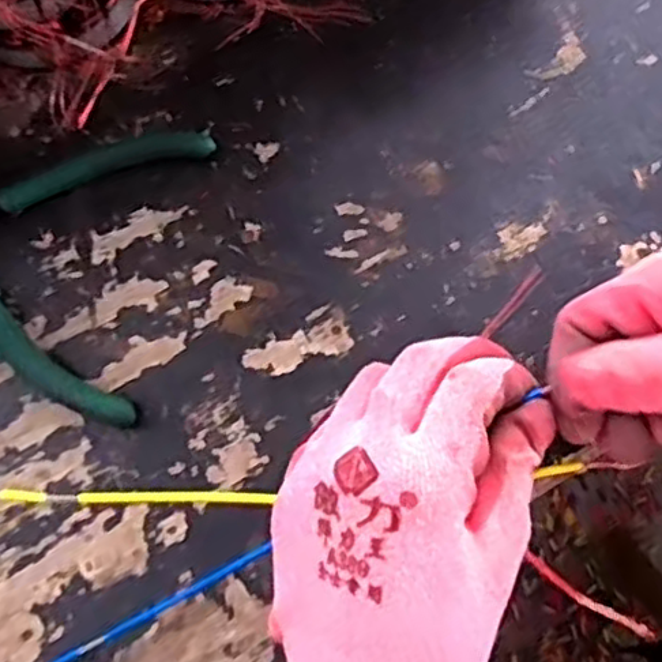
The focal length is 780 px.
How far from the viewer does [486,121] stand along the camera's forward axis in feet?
1.201

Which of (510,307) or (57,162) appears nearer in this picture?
(510,307)

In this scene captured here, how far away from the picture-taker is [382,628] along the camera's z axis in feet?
0.836

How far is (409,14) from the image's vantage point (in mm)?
380

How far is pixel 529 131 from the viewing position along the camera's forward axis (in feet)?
1.191

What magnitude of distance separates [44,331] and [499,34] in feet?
0.836

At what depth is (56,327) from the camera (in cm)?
37.3

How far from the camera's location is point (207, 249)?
373 millimetres

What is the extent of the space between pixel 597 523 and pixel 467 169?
0.602 meters

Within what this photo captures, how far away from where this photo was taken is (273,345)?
36.0 centimetres

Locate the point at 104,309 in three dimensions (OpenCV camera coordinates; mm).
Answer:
(-98, -14, 374)

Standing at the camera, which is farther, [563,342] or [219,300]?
[219,300]

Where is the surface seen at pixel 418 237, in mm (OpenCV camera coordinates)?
(41, -44, 361)

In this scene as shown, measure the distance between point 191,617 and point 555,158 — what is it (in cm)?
24.3

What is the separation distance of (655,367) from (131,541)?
216 mm

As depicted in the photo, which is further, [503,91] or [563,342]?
[503,91]

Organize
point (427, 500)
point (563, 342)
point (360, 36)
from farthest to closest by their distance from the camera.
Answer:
point (360, 36), point (563, 342), point (427, 500)

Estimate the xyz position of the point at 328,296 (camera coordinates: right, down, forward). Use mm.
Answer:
(0, -18, 361)

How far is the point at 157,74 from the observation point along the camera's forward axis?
0.392 meters

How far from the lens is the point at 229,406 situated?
0.357 metres

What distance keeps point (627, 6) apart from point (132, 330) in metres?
0.290

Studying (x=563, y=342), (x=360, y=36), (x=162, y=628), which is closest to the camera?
(x=563, y=342)

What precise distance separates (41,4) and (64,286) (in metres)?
0.126
